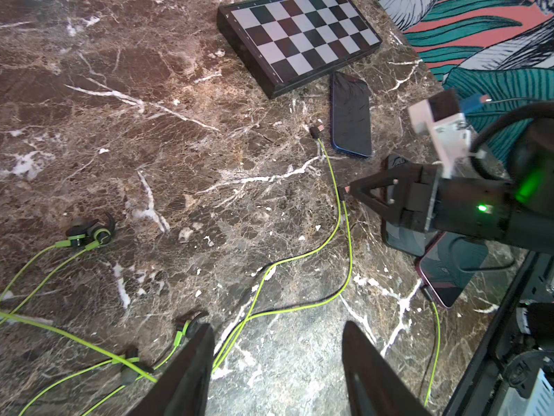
jaw tip to the red-edged phone near (450, 274) distance = 361 mm
L/R of the blue-edged phone near (350, 115) w.r.t. gripper = Right
left or right from the jaws to the checkerboard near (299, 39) = Right
the blue-edged phone near (350, 115) above/below tool axis (wrist cam) = 33 mm up
the blue-edged phone near (350, 115) along-axis offset from the gripper tips = 340 mm
